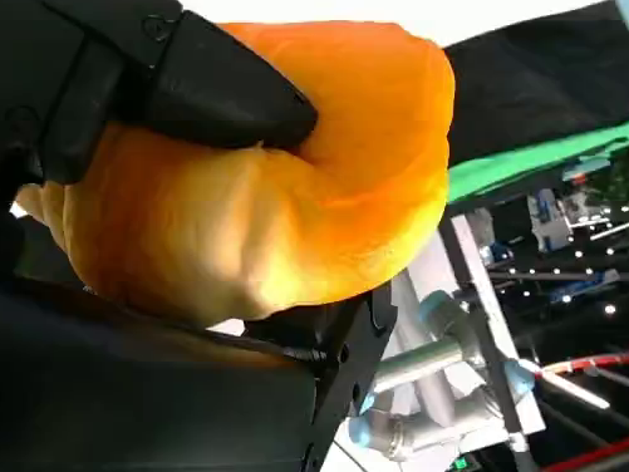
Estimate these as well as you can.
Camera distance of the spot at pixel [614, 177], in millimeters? It's about 3913 millimeters away.
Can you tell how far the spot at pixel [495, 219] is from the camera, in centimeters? Close to 321.5 centimeters.
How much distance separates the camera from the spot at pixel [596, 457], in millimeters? Estimated at 3850 millimeters.
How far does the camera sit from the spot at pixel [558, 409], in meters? Roughly 4.680 meters.
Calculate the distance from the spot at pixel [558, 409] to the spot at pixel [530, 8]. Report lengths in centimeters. It comes to 513.1 centimeters.
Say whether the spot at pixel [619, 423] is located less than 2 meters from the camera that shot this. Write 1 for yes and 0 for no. 0
